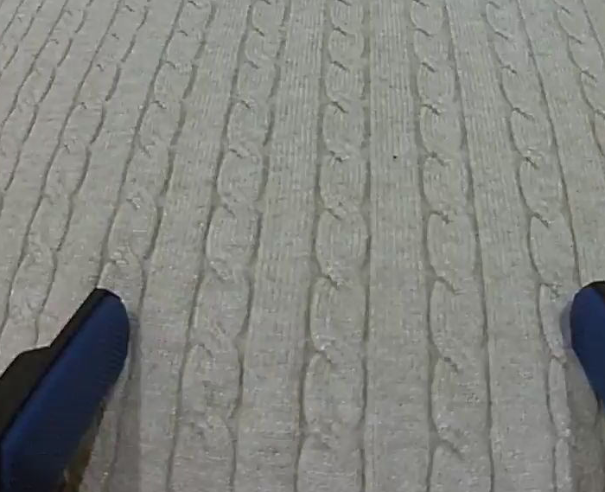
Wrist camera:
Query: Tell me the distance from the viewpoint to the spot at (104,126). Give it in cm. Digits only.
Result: 15.0
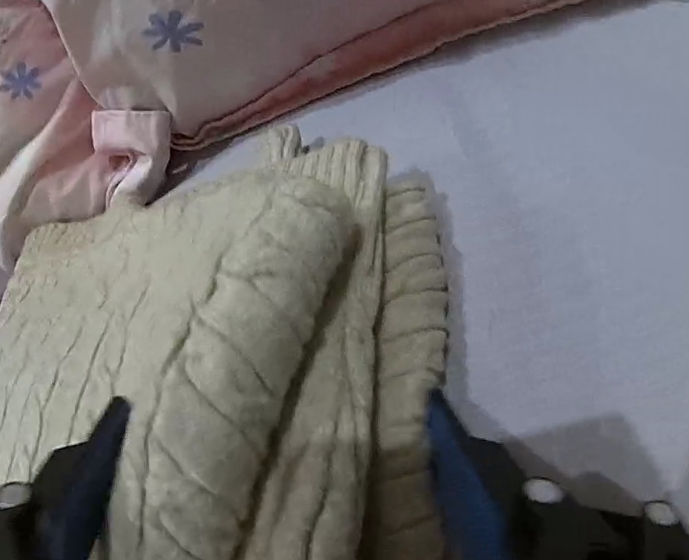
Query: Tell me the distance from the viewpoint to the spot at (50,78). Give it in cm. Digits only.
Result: 19.4
